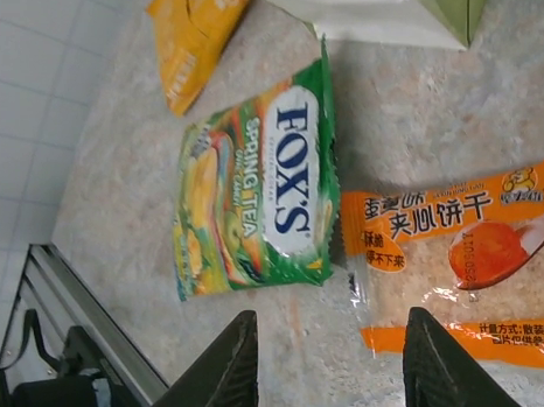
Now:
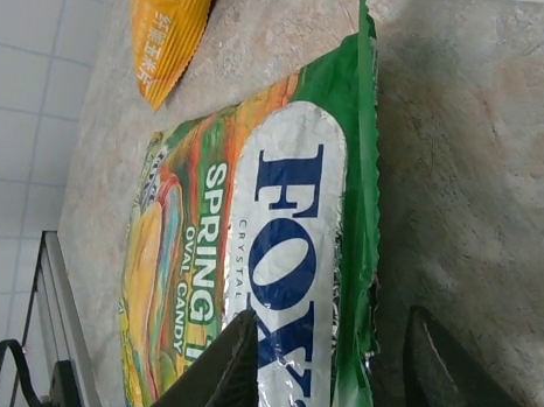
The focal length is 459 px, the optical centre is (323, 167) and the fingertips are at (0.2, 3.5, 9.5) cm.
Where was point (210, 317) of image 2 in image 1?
[256, 184]
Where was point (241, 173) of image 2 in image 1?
[267, 119]
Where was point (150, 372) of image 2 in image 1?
[214, 229]
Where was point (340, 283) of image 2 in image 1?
[318, 152]
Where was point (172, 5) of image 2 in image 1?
[199, 49]
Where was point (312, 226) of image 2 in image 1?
[305, 134]
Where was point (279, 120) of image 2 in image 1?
[286, 95]
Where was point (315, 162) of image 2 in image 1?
[304, 110]
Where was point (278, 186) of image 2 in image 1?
[288, 120]
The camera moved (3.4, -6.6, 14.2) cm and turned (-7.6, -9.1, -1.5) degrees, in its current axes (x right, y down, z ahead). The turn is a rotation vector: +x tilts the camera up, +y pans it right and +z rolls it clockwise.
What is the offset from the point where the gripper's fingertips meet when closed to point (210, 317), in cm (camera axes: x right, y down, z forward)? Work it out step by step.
Match in image 1: (256, 184)
Lens distortion: small
Without the rotation = (256, 184) rotated by (7.6, 9.1, 1.5) degrees = (330, 122)
Parallax in y = 122 - 317 = -195 px
Pixels from centre = 122 - 167 = -45 px
Depth = (focal length × move down - pixels from centre × move ahead) / parallax = (459 × (-6.6) - (-45) × 14.2) / (-195) = (-3029.4 - (-639)) / (-195) = -2390.4 / (-195) = 12.3 cm
Right of the camera = (x - centre x) × depth / focal length = (210 - 323) × 12.3 / 459 = -3.0 cm
Down from the camera = (y - centre y) × depth / focal length = (317 - 167) × 12.3 / 459 = 4.0 cm
Offset = (right, down, depth) - fingertips = (-3.0, 4.0, 12.3) - (0.2, 3.5, 9.5) = (-3.2, 0.5, 2.8) cm
Would the fingertips close on that exact spot? no
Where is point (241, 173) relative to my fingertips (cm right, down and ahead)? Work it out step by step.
Match in image 1: (267, 119)
Lens distortion: small
Without the rotation = (267, 119) rotated by (7.6, 9.1, 1.5) degrees = (342, 56)
Parallax in y = 56 - 173 = -117 px
Pixels from centre = 56 - 167 = -111 px
Depth = (focal length × move down - pixels from centre × move ahead) / parallax = (459 × (-6.6) - (-111) × 14.2) / (-117) = (-3029.4 - (-1576.2)) / (-117) = -1453.2 / (-117) = 12.4 cm
Right of the camera = (x - centre x) × depth / focal length = (241 - 323) × 12.4 / 459 = -2.2 cm
Down from the camera = (y - centre y) × depth / focal length = (173 - 167) × 12.4 / 459 = 0.2 cm
Offset = (right, down, depth) - fingertips = (-2.2, 0.2, 12.4) - (0.2, 3.5, 9.5) = (-2.4, -3.3, 2.9) cm
Would the fingertips close on that exact spot? no
